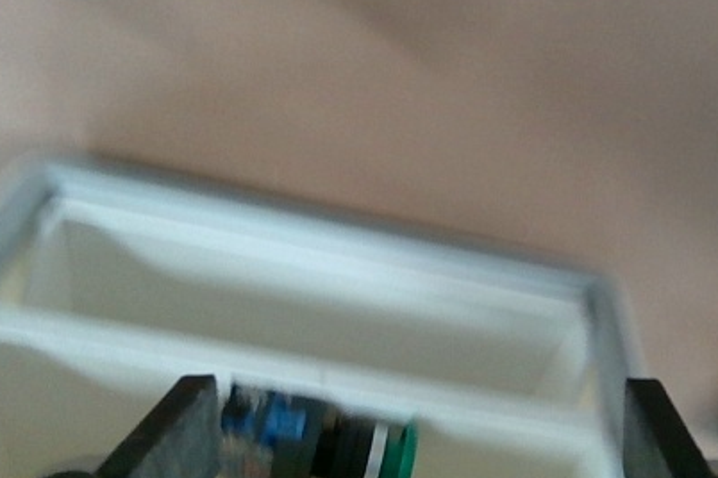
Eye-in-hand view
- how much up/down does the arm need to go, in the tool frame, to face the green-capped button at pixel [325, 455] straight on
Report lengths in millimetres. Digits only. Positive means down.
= 60
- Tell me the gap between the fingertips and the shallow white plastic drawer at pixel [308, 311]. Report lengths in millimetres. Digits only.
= 191
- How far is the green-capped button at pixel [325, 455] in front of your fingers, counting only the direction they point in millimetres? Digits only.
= 93
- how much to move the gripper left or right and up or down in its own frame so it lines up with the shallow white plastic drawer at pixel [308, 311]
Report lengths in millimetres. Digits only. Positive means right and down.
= -67, 30
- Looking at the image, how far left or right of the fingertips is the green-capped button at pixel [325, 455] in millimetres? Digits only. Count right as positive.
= -43
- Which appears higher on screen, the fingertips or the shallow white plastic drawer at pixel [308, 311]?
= the shallow white plastic drawer at pixel [308, 311]
